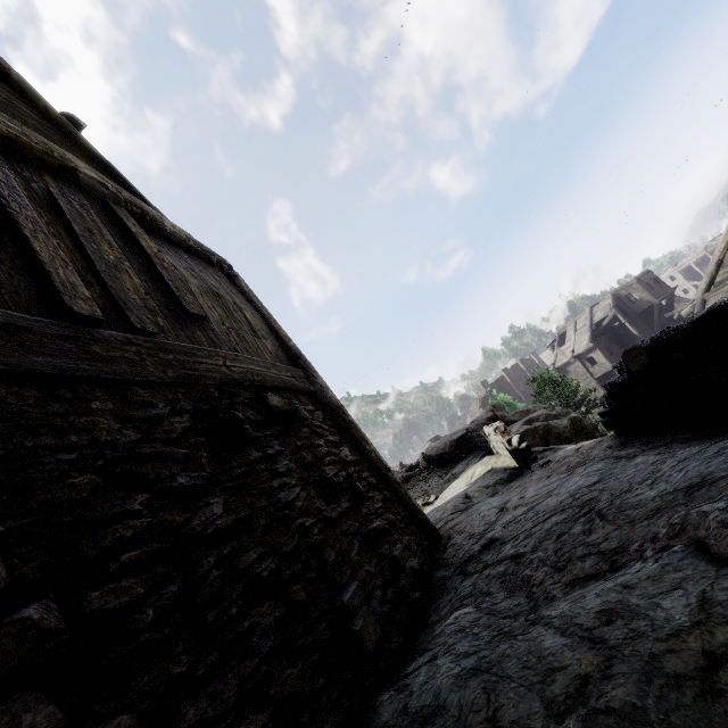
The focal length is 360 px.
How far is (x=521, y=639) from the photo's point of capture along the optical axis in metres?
1.76

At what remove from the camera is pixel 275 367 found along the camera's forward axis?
4410mm

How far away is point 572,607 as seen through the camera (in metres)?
1.80

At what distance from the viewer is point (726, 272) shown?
16641 mm

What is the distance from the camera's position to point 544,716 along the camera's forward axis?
4.21 ft

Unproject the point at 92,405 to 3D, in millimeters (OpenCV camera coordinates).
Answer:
(-1436, 220, 1927)

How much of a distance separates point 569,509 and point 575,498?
19 cm

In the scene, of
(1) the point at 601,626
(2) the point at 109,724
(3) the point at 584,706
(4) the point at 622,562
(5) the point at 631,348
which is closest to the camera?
(2) the point at 109,724

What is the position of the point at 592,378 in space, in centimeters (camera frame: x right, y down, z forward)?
(2269, 141, 3622)

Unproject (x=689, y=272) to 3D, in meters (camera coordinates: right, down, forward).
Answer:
(52.54, -14.76, 58.69)

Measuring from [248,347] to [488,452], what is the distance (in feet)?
24.7

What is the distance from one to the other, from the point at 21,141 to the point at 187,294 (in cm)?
172

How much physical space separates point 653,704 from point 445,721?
31.9 inches

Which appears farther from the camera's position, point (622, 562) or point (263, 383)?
point (263, 383)

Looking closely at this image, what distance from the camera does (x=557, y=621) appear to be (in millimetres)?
1754

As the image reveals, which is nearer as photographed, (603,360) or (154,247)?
(154,247)

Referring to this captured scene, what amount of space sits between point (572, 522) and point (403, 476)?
12832 mm

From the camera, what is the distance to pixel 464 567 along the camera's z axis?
3.54m

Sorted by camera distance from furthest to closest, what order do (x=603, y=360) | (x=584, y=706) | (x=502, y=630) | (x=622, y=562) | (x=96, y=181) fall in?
(x=603, y=360)
(x=96, y=181)
(x=622, y=562)
(x=502, y=630)
(x=584, y=706)

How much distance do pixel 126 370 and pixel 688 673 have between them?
116 inches

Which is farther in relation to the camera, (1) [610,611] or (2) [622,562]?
(2) [622,562]

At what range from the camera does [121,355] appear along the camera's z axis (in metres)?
2.32

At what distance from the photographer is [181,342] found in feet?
10.1
